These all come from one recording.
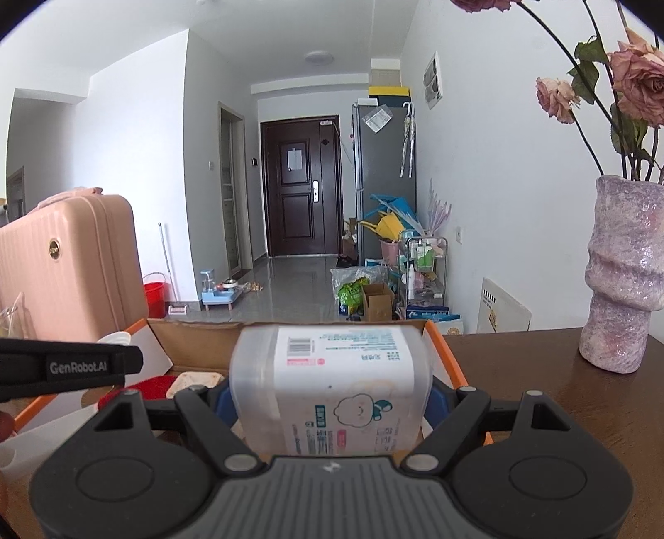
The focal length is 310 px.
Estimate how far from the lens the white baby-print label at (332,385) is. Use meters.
About 0.10 metres.
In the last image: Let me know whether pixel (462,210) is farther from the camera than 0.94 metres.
Yes.
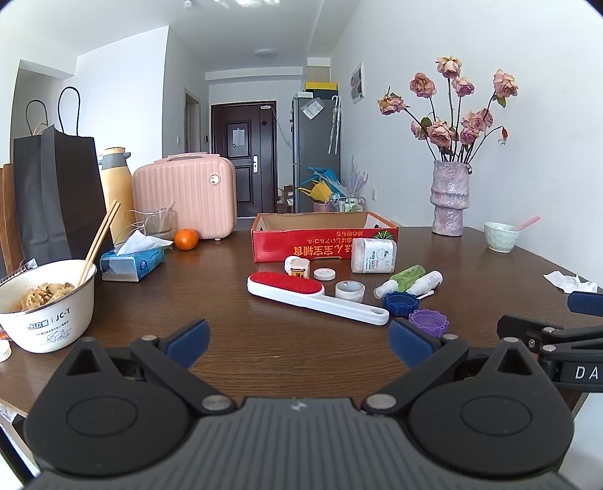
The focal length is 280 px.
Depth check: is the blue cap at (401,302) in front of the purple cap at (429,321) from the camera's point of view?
No.
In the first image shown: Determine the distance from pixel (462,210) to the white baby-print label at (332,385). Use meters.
About 1.60 metres.
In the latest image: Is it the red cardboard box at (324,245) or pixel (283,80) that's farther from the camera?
Pixel (283,80).
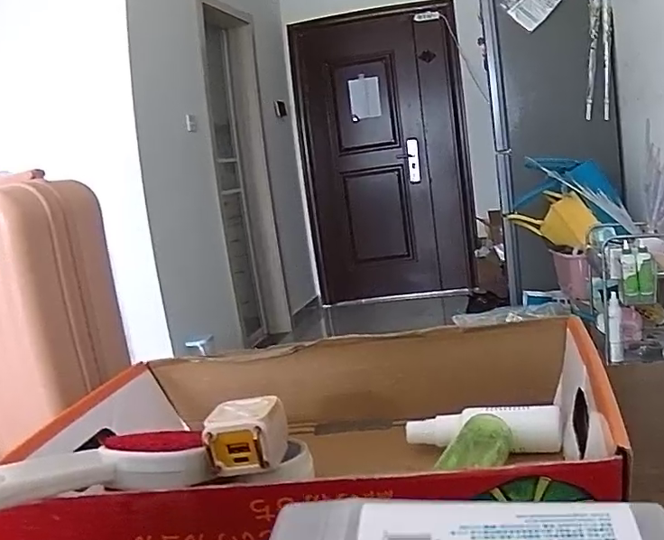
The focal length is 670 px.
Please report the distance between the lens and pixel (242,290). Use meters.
About 3.83 metres.
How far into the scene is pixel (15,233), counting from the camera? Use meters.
About 0.49 metres.
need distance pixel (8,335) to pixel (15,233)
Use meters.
About 0.08 metres.
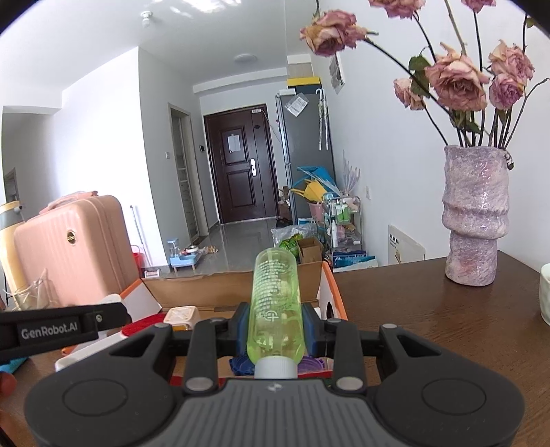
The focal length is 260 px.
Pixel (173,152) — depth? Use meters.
About 3.03 metres.
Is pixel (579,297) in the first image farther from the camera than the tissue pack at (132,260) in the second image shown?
Yes.
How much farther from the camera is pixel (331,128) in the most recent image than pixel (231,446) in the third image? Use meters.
2.15 metres.
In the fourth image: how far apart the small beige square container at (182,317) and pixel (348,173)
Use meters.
About 2.12 metres.
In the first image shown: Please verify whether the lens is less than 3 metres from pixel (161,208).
Yes.
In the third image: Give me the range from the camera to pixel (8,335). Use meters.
About 0.50 metres.
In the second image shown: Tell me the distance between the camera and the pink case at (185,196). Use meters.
About 0.73 metres.
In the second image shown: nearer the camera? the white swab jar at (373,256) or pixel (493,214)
The white swab jar at (373,256).
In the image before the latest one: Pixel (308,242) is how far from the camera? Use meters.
About 4.87 metres.
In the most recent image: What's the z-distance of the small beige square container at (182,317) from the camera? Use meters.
About 0.30 metres.
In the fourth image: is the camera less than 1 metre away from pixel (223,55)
No.
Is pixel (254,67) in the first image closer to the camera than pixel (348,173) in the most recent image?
No.
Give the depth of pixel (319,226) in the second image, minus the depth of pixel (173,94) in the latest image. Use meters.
-2.14 metres.
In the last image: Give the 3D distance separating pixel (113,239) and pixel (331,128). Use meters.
About 2.60 metres.
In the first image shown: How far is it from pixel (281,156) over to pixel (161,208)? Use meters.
About 2.33 metres.
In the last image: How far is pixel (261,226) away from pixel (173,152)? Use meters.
About 1.88 metres.
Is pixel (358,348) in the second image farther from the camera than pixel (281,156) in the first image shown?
No.
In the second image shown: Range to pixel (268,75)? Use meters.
About 4.08 metres.
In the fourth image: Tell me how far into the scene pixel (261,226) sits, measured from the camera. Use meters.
About 4.25 metres.
